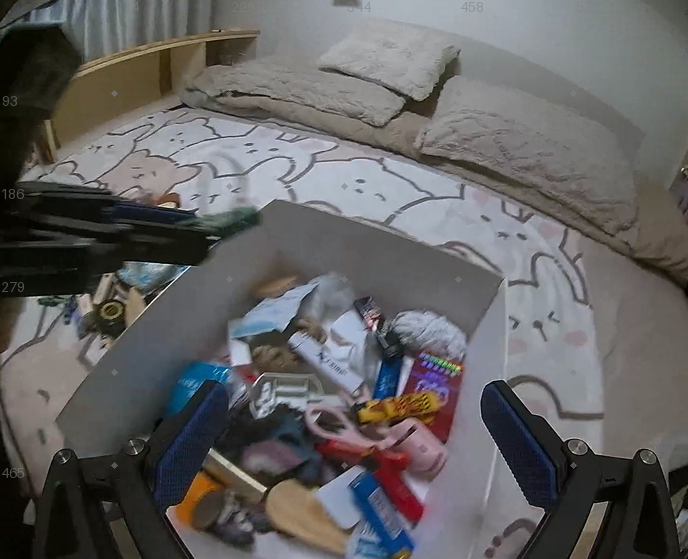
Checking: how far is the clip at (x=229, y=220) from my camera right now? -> 137 mm
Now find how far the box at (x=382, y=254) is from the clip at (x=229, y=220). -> 196 mm
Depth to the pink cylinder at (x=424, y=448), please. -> 210 mm
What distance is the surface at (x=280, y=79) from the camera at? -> 800 mm
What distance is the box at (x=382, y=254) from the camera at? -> 308 mm
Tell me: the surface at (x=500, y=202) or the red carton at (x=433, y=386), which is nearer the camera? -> the red carton at (x=433, y=386)
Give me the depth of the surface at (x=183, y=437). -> 70 mm
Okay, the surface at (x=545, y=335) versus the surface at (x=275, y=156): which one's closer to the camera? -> the surface at (x=545, y=335)
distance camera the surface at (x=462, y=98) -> 740 mm
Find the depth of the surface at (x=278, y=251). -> 359 mm
